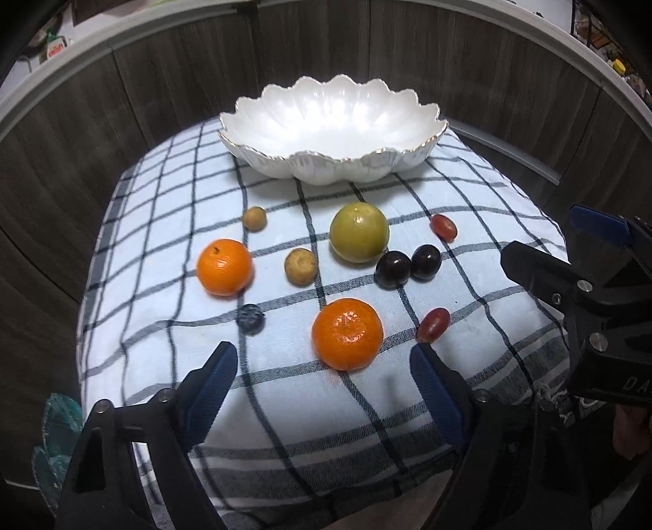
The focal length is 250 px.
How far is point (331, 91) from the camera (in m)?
0.336
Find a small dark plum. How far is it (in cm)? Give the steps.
Location: (392, 267)
Edges: (392, 250), (392, 288)
Span in pixels = 288 - 250 = 38 px
Physical span ≈ 2.8 cm
Distance from the camera = focal length · physical span / span in pixels = 250 · 2.8 / 38 = 18.4 cm
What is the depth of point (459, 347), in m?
0.161
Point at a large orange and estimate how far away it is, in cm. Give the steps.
Location: (347, 330)
Edges: (339, 299), (355, 369)
Span in pixels = √((355 - 339)² + (369 - 299)²) = 72 px
Physical span ≈ 4.4 cm
Distance from the camera = focal length · physical span / span in pixels = 250 · 4.4 / 72 = 15.3 cm
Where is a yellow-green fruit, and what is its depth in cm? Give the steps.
Location: (358, 234)
Edges: (359, 202), (359, 262)
Span in pixels = 262 - 202 = 60 px
Physical span ≈ 4.6 cm
Distance from the camera = focal length · physical span / span in pixels = 250 · 4.6 / 60 = 19.2 cm
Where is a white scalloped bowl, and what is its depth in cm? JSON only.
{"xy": [318, 133], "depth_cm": 33.0}
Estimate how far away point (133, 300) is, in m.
0.192
